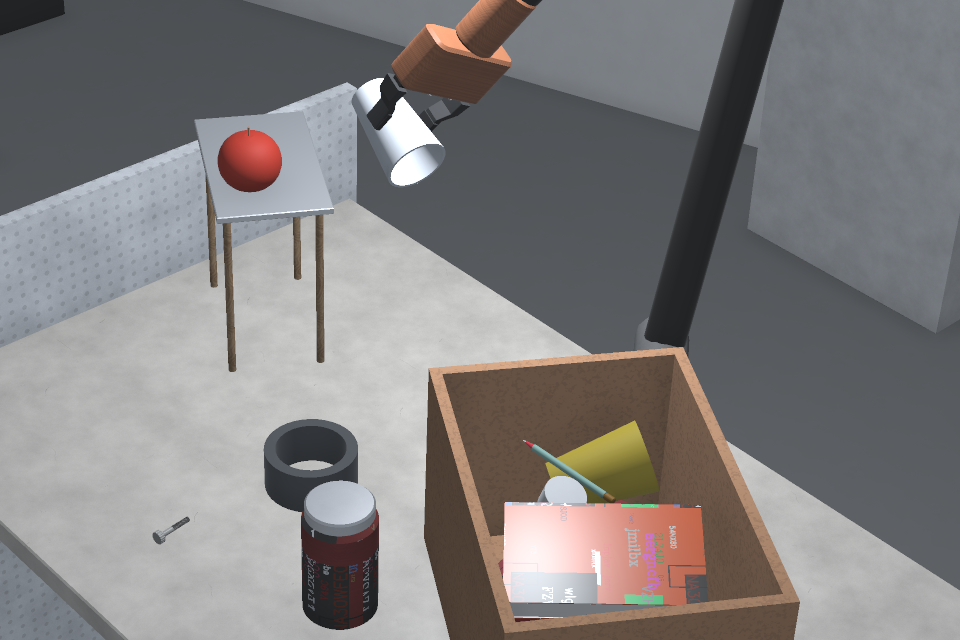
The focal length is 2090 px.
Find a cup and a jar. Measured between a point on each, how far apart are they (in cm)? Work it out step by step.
Cup: pixel (399, 139), depth ≈ 211.7 cm
Jar: pixel (340, 555), depth ≈ 200.5 cm
Gap across the image ≈ 41.2 cm
Depth gap = 211.7 - 200.5 = 11.2 cm
Total distance = √(gap across the image² + depth gap²) = √(41.2² + 11.2²) = 42.7 cm
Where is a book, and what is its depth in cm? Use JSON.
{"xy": [601, 557], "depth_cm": 193.7}
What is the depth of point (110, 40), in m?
4.803
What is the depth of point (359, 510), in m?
2.007
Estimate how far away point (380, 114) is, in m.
2.116
